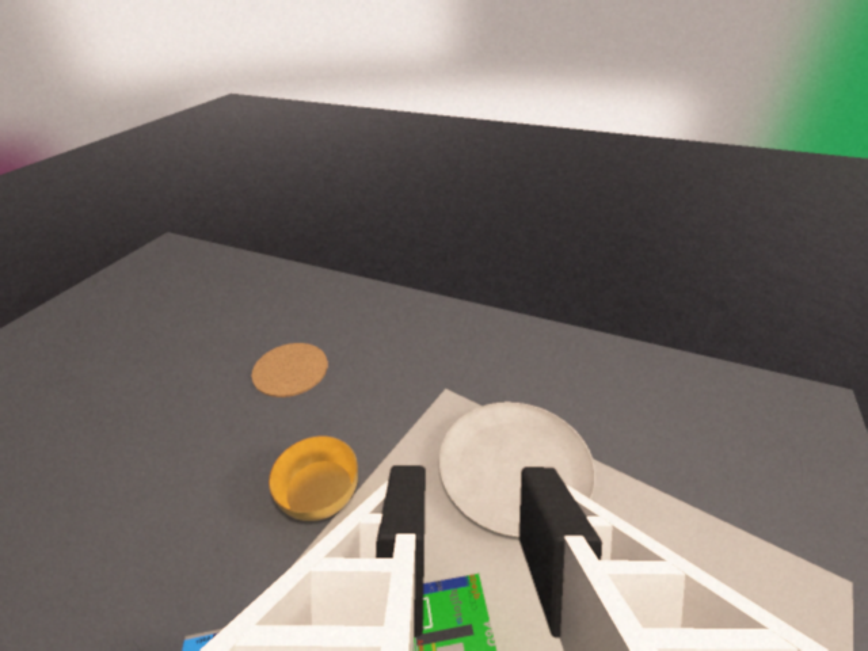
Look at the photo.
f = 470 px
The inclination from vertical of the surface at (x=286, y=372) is 90 degrees.
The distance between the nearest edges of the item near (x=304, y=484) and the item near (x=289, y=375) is 11cm.
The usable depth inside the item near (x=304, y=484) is 3cm.
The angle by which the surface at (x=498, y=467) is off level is 0 degrees.
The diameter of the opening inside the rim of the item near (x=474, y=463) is 16cm.
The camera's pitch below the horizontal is 40 degrees.
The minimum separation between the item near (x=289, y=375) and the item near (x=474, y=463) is 20cm.
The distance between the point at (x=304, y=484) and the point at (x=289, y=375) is 17cm.
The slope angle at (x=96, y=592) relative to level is 0 degrees.
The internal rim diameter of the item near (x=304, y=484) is 9cm.
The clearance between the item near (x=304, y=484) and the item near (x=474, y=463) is 9cm.
